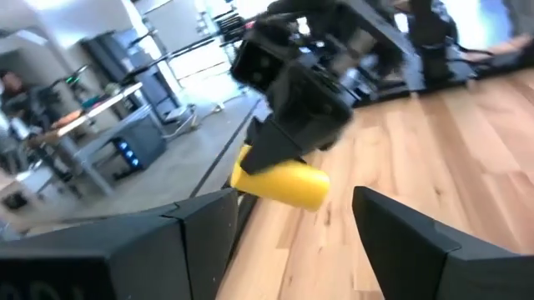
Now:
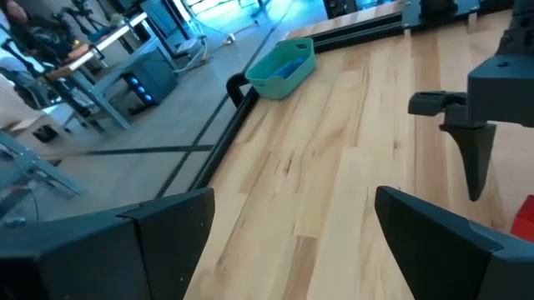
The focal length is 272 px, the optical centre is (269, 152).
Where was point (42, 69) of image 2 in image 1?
[26, 134]
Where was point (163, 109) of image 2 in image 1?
[150, 174]
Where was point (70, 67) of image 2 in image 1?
[58, 132]
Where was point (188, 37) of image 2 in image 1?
[177, 106]
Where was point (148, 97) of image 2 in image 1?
[135, 162]
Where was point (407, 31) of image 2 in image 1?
[414, 94]
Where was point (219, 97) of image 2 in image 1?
[208, 160]
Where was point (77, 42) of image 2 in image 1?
[68, 108]
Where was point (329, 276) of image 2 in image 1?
out of view
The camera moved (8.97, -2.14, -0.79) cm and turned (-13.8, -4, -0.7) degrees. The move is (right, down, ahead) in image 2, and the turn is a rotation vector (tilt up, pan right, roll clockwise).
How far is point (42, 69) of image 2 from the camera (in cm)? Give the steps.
In image 1: (26, 134)
Lens distortion: small
Corrected for the turn = (26, 134) rotated by (13.8, 4, 0.7) degrees = (49, 66)
Parallax in x = 49 − 42 = 7 px, too small to triangulate
Estimated depth ≈ 307.2 cm
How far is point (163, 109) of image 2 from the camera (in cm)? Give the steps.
In image 1: (150, 174)
Lens distortion: small
Corrected for the turn = (150, 174) rotated by (13.8, 4, 0.7) degrees = (171, 107)
Parallax in x = 171 − 163 = 8 px, too small to triangulate
Estimated depth ≈ 313.9 cm
